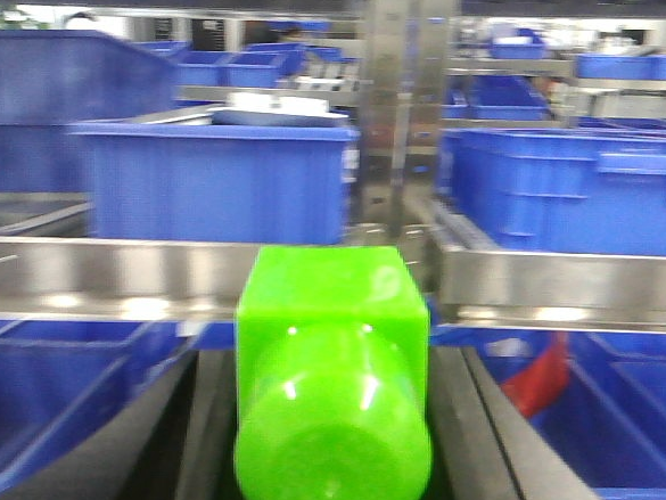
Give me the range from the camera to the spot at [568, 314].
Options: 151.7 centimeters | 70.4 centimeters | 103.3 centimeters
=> 70.4 centimeters
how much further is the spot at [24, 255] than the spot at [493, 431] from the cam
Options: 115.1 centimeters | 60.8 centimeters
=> 60.8 centimeters
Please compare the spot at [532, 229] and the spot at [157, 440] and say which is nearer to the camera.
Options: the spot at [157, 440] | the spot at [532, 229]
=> the spot at [157, 440]
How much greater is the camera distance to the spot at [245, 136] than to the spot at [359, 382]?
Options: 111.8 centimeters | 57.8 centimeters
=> 57.8 centimeters
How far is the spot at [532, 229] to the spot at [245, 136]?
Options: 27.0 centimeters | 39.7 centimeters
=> 39.7 centimeters
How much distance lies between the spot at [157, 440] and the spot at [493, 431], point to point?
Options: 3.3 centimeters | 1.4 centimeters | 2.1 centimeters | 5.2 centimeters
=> 5.2 centimeters
